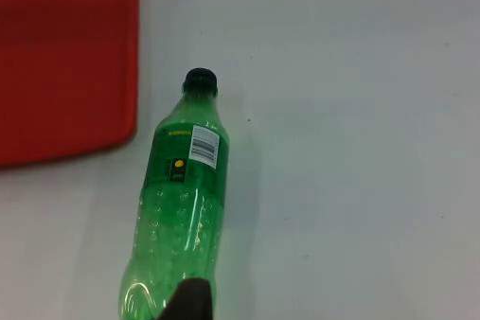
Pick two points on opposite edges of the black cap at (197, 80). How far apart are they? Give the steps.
Physical size ≈ 2.8 cm
Opposite edges: (185, 79), (216, 83)
Size in pixels = √((216 - 185)² + (83 - 79)²) = 31 px
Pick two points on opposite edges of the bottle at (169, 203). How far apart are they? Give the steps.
Physical size ≈ 6.1 cm
Opposite edges: (140, 197), (222, 214)
Size in pixels = √((222 - 140)² + (214 - 197)²) = 84 px
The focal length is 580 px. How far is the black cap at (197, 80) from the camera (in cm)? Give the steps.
Distance = focal length · physical size / size in pixels = 580 · 2.8 / 31 = 52.4 cm
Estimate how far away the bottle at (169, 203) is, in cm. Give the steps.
Distance = focal length · physical size / size in pixels = 580 · 6.1 / 84 = 42.1 cm
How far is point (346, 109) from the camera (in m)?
0.539
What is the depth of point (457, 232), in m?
0.455
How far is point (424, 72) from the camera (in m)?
0.572
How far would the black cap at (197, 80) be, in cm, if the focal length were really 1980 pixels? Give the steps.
Distance = focal length · physical size / size in pixels = 1980 · 2.8 / 31 = 178.8 cm
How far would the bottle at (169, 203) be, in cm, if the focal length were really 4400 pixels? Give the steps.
Distance = focal length · physical size / size in pixels = 4400 · 6.1 / 84 = 319.5 cm
